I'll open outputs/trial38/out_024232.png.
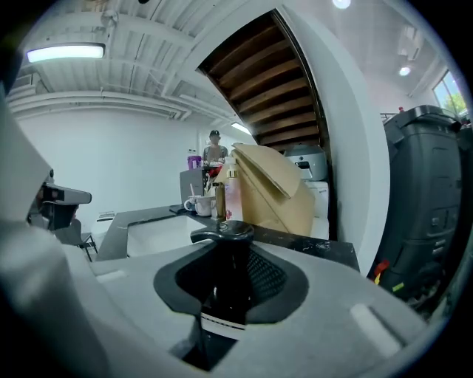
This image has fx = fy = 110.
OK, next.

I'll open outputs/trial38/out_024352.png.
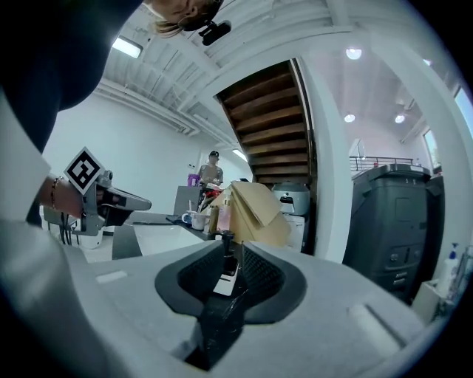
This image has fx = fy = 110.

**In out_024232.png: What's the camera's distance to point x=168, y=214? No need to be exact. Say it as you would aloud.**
Fifty-seven centimetres.

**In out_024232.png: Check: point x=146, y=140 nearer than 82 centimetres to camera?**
No.

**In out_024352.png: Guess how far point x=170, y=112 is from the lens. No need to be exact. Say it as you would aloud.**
One hundred eighty-four centimetres.

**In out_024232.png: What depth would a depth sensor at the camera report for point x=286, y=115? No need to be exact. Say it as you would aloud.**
One hundred fifty-three centimetres.

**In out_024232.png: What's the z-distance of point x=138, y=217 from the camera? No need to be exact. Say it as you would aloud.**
Forty-seven centimetres.

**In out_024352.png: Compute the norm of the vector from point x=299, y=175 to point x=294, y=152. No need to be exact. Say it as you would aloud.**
Forty-seven centimetres.

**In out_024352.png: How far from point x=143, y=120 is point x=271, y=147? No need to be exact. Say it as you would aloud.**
Two hundred seventy-three centimetres.

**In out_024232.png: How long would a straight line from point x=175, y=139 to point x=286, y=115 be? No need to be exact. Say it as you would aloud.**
Two hundred twenty-seven centimetres.

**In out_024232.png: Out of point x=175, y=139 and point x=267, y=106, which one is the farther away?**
Point x=175, y=139.

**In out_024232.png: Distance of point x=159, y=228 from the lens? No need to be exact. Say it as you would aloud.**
Forty-six centimetres.

